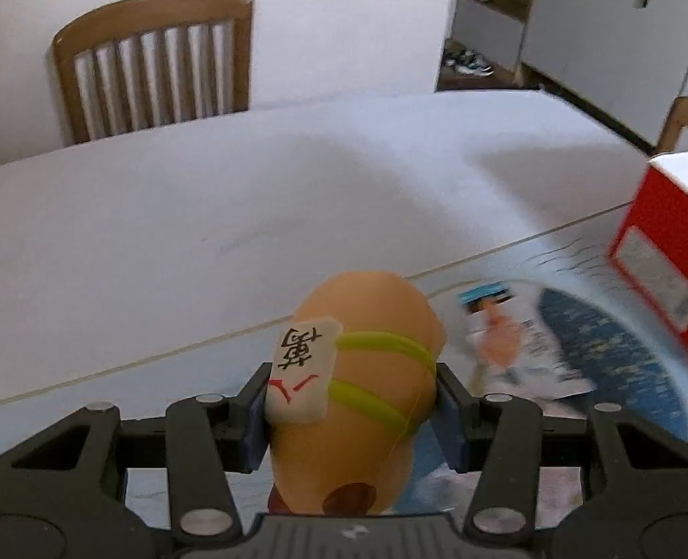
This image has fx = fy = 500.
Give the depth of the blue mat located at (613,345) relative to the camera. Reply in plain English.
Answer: The estimated depth of the blue mat located at (613,345) from the camera is 0.351 meters.
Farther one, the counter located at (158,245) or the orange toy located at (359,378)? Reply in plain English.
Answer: From the camera's viewpoint, the farther of the counter located at (158,245) and the orange toy located at (359,378) is the counter.
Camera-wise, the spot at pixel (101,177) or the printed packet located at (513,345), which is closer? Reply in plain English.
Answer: When the spot at pixel (101,177) and the printed packet located at (513,345) are compared by distance to the camera, the closer is the printed packet located at (513,345).
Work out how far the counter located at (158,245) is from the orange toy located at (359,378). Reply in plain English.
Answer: Going straight from the counter located at (158,245) to the orange toy located at (359,378) covers 0.322 meters.
